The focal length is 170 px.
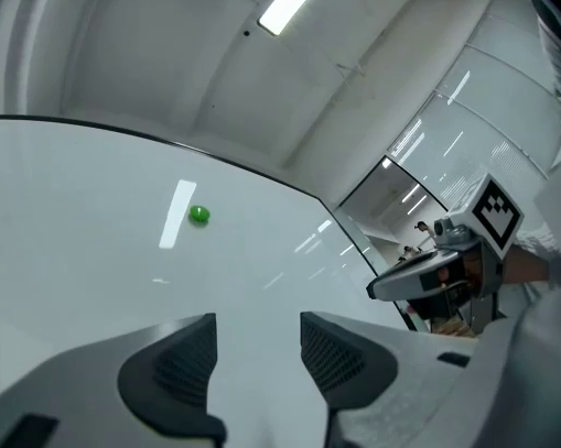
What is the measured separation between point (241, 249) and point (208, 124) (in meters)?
2.129

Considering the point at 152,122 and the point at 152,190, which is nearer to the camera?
the point at 152,190

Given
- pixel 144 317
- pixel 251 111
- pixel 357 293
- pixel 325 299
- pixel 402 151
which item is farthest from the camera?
pixel 251 111

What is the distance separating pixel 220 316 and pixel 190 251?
0.083 meters

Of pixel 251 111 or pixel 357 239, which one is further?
pixel 251 111

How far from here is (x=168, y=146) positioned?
305 millimetres

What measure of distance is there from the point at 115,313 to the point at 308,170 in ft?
9.214

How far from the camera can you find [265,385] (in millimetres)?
117

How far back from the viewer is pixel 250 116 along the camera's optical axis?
1969mm

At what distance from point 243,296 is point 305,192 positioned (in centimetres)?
58.0

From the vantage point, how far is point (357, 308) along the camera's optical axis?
0.313 metres

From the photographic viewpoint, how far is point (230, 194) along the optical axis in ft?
1.057

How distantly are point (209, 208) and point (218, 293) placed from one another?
0.143m

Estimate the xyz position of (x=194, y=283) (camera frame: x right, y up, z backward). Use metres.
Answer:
(-0.089, -0.062, -0.152)

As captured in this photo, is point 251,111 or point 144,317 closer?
point 144,317

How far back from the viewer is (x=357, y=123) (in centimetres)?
210.8

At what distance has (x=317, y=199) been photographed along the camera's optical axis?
0.745m

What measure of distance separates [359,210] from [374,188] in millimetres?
413

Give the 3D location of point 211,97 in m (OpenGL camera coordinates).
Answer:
(-0.730, 1.434, -1.522)

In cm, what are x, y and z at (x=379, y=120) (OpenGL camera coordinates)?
(133.2, 137.3, -189.8)

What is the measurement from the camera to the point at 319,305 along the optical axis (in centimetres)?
24.9

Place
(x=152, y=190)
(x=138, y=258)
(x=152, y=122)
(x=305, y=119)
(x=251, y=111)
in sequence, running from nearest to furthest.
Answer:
(x=138, y=258) → (x=152, y=190) → (x=152, y=122) → (x=251, y=111) → (x=305, y=119)

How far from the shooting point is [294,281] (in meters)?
0.255
